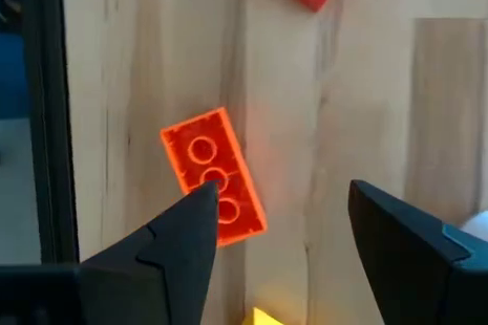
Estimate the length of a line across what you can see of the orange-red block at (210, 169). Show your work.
True size ≈ 6.2 cm
Edges: (191, 118), (237, 240)
Size in pixels = √((237 - 191)² + (240 - 118)²) = 130 px
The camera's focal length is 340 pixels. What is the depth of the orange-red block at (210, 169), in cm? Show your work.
Depth = focal length · true size / size in pixels = 340 · 6.2 / 130 = 16.2 cm
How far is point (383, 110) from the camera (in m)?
0.18
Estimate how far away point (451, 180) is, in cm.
18.6
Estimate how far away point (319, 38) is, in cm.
17.6
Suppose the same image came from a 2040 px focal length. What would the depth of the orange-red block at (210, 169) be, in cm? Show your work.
Depth = focal length · true size / size in pixels = 2040 · 6.2 / 130 = 97.3 cm
